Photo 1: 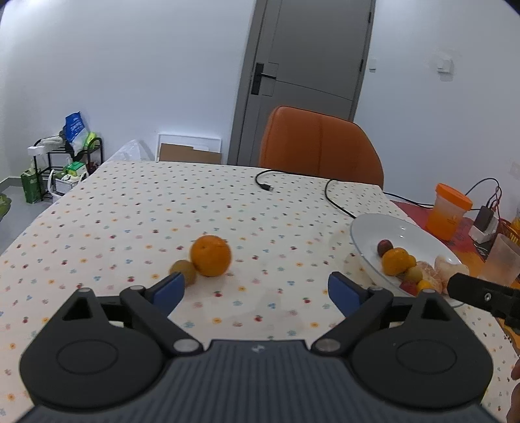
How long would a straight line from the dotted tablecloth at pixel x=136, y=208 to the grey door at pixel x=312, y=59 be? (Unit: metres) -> About 1.623 m.
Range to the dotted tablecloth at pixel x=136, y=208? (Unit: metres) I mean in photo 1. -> About 0.320 m.
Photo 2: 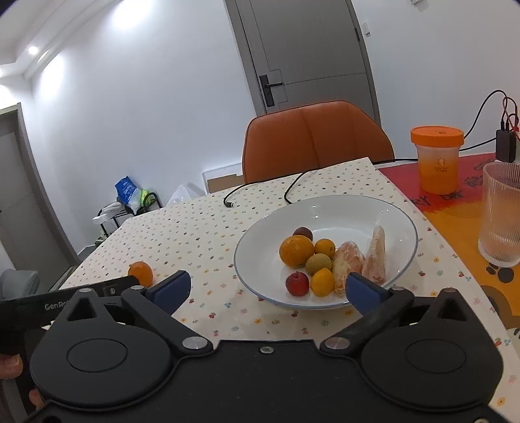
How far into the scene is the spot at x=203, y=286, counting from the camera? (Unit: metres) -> About 0.289 m.
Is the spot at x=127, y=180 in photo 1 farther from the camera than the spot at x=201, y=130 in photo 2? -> No.
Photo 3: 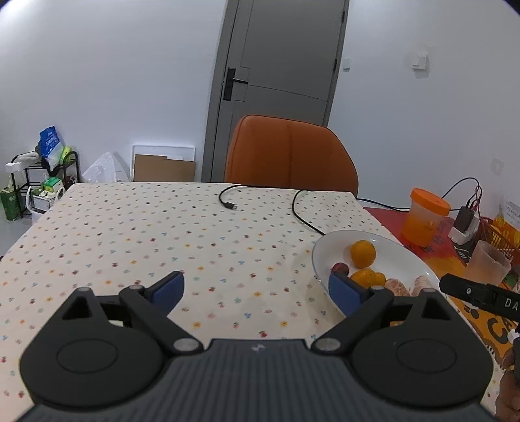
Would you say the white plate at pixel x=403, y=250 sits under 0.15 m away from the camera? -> No.
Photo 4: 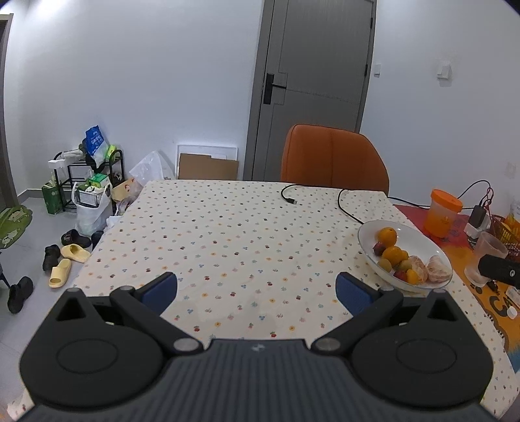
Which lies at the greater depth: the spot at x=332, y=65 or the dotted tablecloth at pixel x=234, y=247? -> The spot at x=332, y=65.
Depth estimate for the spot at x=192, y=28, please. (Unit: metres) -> About 1.261 m.
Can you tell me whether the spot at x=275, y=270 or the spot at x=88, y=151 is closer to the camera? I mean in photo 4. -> The spot at x=275, y=270.
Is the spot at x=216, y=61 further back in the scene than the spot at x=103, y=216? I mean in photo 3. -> Yes.
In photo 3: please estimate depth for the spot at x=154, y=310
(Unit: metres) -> About 0.076 m.
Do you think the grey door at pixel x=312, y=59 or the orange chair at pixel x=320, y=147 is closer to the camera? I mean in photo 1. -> The orange chair.
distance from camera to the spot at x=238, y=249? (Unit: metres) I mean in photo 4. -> About 0.391 m.
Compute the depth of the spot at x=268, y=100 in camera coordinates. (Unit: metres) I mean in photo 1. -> About 1.518 m.
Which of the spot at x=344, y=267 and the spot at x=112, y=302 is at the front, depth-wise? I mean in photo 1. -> The spot at x=112, y=302.
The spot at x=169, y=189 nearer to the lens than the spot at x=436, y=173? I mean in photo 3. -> Yes.
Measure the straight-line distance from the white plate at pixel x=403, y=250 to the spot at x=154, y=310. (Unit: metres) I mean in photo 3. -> About 0.375 m.
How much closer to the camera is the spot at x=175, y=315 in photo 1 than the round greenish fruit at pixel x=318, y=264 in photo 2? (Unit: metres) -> 0.053 m.
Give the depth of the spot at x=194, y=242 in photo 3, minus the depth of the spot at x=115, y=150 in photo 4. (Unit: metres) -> -1.215 m.
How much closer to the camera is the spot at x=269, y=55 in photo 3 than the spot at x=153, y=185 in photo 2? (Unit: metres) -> 0.510 m.
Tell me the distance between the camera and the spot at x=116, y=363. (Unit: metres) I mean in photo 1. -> About 0.046 m.
